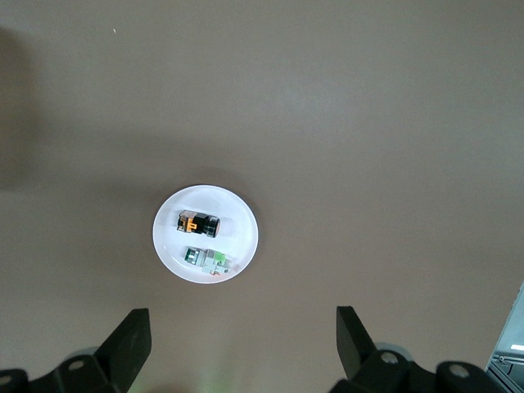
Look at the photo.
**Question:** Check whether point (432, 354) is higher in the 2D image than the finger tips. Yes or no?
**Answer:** No

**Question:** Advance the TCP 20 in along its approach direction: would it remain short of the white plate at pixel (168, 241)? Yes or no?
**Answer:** No

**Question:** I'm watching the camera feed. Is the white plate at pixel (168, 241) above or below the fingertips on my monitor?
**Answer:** Above

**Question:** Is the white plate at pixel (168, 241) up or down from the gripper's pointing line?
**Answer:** Down

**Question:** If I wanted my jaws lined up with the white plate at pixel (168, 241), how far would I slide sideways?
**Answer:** Left: 156 mm

